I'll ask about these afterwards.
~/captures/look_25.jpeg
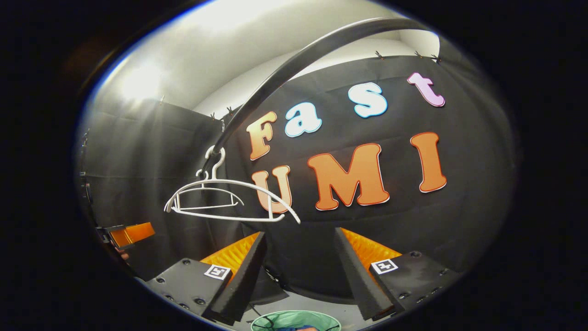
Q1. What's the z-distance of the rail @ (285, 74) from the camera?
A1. ~11.7 centimetres

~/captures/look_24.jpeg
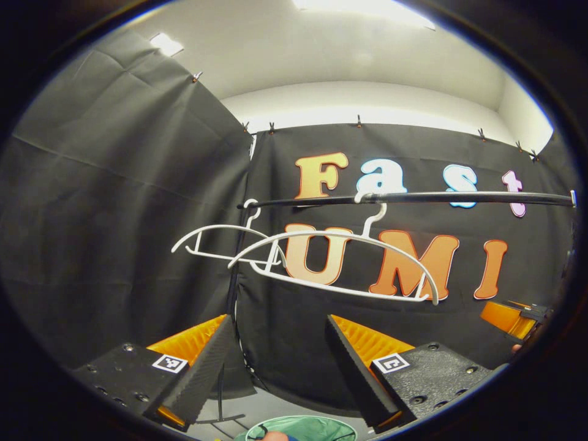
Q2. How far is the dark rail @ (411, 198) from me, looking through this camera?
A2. ~25.1 centimetres

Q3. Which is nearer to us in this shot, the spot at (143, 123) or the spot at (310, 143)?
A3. the spot at (143, 123)

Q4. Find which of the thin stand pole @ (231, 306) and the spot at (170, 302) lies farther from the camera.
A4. the thin stand pole @ (231, 306)

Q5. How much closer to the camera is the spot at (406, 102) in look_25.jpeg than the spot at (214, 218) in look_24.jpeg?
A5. 33.8 centimetres

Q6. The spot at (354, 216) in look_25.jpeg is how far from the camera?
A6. ~66.1 centimetres

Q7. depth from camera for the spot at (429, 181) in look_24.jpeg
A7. ~68.1 centimetres

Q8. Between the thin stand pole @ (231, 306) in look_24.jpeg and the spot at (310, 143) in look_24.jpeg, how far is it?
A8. ~107.2 centimetres

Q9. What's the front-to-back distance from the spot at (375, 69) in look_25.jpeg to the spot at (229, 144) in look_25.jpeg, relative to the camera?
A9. ~60.4 centimetres

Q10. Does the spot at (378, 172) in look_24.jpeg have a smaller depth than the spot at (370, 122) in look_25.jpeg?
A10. no

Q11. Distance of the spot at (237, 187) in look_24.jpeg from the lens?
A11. ~101.0 centimetres

